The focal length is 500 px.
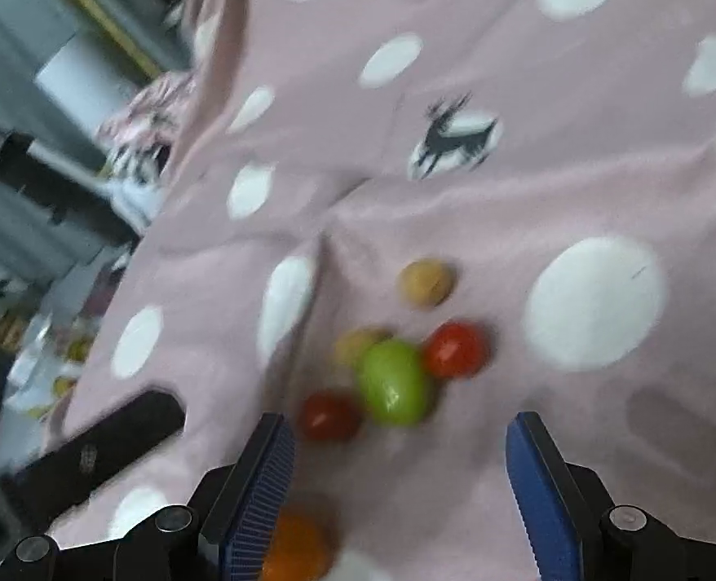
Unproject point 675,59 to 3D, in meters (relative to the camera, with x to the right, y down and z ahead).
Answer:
(0.205, -0.155, 0.257)

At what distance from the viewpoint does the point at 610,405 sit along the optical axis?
0.606ft

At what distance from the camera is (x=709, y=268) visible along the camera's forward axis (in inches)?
7.26

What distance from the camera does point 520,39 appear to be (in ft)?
1.163

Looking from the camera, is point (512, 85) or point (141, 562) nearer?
point (141, 562)

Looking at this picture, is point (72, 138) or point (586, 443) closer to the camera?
point (586, 443)

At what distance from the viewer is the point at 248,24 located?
1.810 feet

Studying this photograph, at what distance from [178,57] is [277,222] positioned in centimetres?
91.6

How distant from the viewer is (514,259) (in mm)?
256

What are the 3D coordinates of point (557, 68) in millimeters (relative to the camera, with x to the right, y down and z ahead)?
(142, -163, 320)

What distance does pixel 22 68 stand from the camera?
111.0 centimetres

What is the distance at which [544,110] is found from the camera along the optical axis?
304 millimetres

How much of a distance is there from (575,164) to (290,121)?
1.132 feet

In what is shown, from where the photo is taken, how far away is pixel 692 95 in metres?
0.228

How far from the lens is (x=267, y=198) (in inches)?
16.56

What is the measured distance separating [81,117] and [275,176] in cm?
87.5

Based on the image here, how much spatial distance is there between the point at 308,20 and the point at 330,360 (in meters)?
0.429

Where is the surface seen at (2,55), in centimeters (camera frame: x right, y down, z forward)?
(-105.3, -67.2, 107.3)

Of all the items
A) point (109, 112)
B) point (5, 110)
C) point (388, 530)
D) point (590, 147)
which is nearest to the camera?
point (388, 530)

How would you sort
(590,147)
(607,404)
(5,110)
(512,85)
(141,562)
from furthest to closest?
(5,110)
(512,85)
(590,147)
(607,404)
(141,562)

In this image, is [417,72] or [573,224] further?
[417,72]

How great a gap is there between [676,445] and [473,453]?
88mm

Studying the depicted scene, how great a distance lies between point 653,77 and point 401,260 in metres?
0.204
